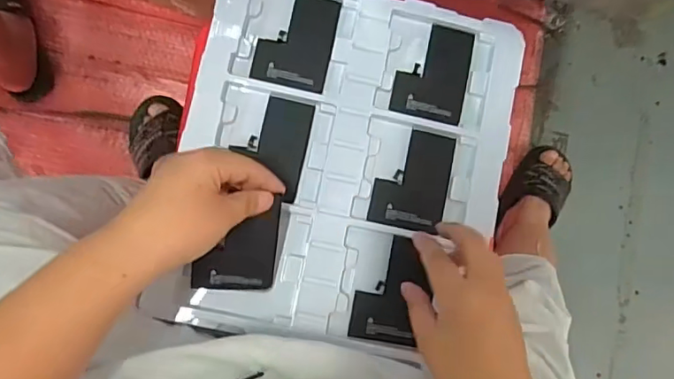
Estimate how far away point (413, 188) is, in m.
0.466
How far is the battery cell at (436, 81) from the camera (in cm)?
48.1
